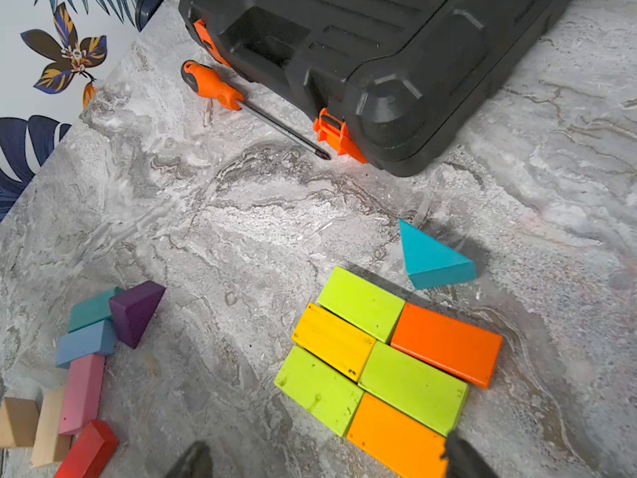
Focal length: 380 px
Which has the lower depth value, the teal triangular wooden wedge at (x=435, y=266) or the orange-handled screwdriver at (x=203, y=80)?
Pretty sure it's the teal triangular wooden wedge.
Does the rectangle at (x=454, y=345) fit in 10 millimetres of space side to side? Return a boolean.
false
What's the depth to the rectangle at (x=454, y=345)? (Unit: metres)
Depth: 0.227 metres.
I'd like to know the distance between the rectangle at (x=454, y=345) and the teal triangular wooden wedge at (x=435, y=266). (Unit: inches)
Roughly 1.8 inches.
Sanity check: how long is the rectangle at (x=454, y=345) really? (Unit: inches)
Estimated 2.4 inches.
